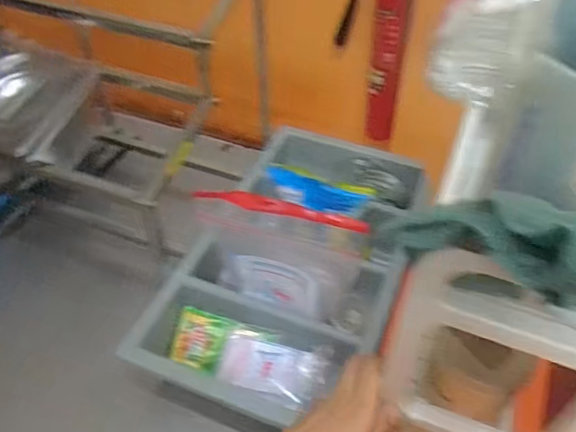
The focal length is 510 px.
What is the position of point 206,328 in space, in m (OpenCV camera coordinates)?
(-0.107, 0.149, 0.672)

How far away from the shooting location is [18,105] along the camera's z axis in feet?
2.220

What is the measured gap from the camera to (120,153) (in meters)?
0.990

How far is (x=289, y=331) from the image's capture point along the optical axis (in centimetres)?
64.3

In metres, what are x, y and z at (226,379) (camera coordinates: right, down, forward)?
(-0.077, 0.205, 0.637)

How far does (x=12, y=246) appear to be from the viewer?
0.900 metres

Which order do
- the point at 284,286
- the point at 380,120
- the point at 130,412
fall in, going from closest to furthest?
the point at 284,286
the point at 130,412
the point at 380,120

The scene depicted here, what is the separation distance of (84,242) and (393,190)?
0.565m

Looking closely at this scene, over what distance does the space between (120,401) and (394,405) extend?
1.786ft

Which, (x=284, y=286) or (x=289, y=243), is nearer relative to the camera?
(x=284, y=286)

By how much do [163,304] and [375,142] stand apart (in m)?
1.369

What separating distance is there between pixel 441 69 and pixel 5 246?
0.780 meters

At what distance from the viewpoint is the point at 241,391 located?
62.5 centimetres

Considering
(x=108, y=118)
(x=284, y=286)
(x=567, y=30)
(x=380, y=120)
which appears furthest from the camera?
(x=380, y=120)

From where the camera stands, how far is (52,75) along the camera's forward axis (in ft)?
2.276

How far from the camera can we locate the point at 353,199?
2.078ft

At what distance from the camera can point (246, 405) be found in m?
0.620

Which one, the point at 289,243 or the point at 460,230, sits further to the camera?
the point at 289,243

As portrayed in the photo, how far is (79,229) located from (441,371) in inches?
27.57

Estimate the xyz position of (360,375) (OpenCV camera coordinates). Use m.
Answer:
(0.059, 0.130, 0.415)

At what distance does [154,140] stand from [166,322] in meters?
0.527

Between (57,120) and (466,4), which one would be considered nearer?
(466,4)

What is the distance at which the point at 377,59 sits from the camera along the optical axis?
1.745m
